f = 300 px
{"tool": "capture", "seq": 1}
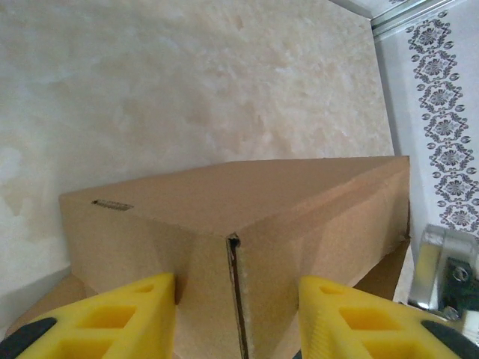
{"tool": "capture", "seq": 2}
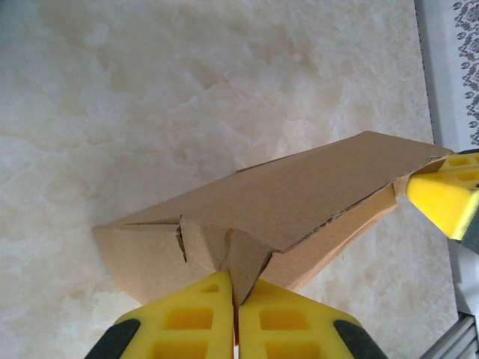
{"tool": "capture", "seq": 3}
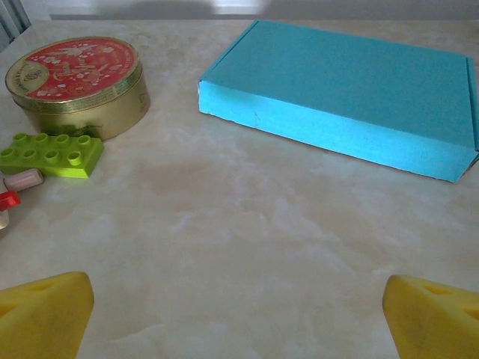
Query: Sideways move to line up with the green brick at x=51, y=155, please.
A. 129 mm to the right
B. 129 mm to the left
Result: B. 129 mm to the left
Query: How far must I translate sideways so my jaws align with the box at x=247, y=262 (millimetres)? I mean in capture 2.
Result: 3 mm to the right
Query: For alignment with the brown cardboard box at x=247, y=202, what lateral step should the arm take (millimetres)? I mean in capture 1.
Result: 4 mm to the right
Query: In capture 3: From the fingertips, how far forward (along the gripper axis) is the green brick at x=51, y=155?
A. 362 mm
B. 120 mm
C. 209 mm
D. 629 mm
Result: B. 120 mm
